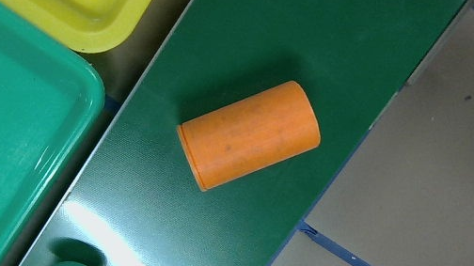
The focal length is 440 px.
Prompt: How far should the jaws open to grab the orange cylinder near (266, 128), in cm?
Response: Maybe 4.5cm.

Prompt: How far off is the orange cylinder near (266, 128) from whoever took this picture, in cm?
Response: Close to 26.3cm.

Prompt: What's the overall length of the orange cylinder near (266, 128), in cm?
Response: It comes to about 8.1cm.

